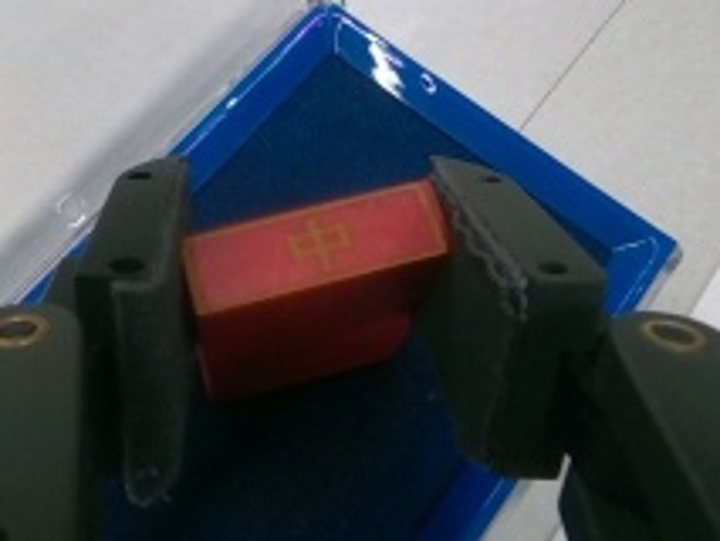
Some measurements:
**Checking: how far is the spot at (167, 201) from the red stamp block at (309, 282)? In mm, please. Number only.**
21

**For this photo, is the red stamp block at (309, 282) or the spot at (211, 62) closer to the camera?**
red stamp block at (309, 282)

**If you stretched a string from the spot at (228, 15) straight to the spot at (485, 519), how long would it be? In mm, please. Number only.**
119

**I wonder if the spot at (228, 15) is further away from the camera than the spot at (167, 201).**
yes

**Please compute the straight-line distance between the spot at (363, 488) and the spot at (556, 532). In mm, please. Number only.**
40

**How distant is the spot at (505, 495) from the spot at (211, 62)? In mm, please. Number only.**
107

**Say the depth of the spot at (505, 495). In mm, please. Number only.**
122

